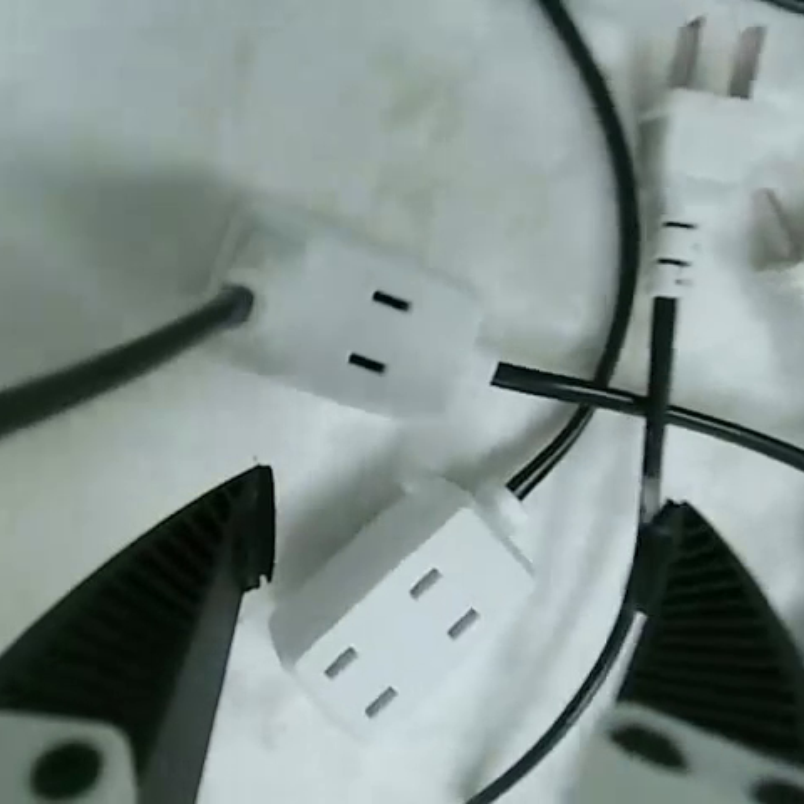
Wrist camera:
(1) What is the direct line distance between the two-slot socket at pixel (381, 297) and the white plug at pixel (432, 582)?
Solution: Taking depth into account, the two-slot socket at pixel (381, 297) and the white plug at pixel (432, 582) are 55mm apart.
(2) Tell me the width of the white plug at pixel (432, 582) in the real world.
Solution: For the white plug at pixel (432, 582), the width is 30mm.
(3) From the image, estimate how long the white plug at pixel (432, 582) really is.
Solution: Based on the photo, the length of the white plug at pixel (432, 582) is estimated at 55mm.
